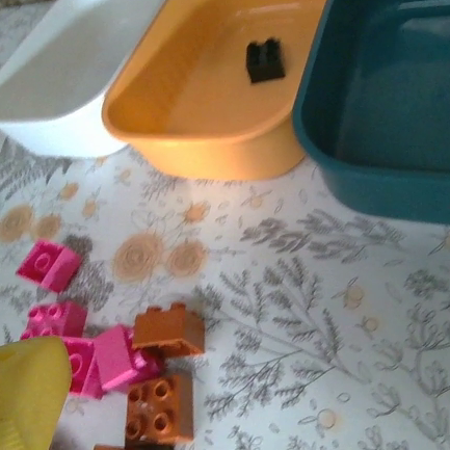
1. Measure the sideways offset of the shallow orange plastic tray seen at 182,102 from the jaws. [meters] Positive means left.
0.074
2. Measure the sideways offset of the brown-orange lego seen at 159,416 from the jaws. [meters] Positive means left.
0.055
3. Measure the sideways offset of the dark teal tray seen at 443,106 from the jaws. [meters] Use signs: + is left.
-0.131
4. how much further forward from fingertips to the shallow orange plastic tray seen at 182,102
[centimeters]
31.5
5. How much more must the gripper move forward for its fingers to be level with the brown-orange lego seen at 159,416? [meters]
0.074
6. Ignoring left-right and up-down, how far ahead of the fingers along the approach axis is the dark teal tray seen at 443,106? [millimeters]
223
